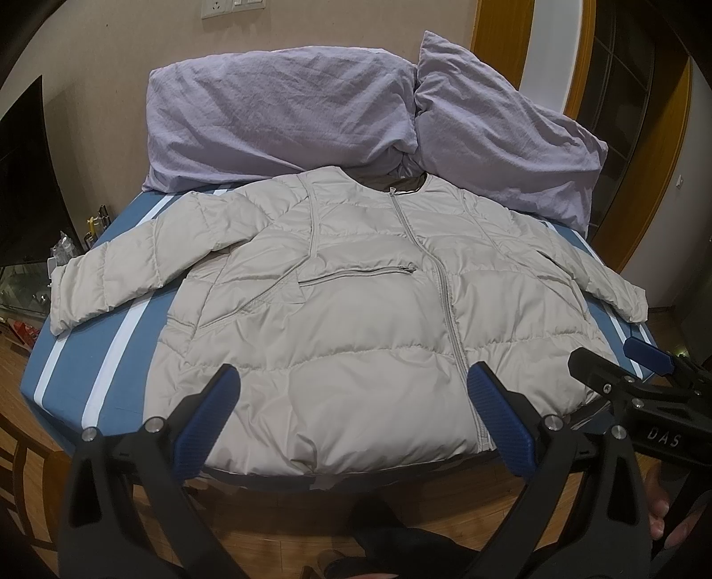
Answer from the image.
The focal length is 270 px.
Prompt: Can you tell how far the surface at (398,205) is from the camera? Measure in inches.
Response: ~18.4 in.

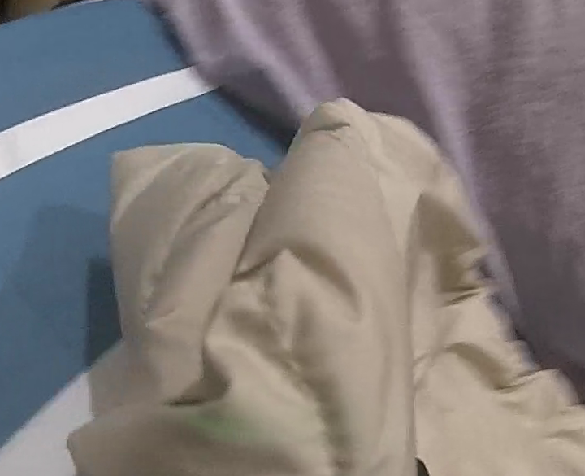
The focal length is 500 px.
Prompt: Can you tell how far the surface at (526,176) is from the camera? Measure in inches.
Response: ~13.2 in.

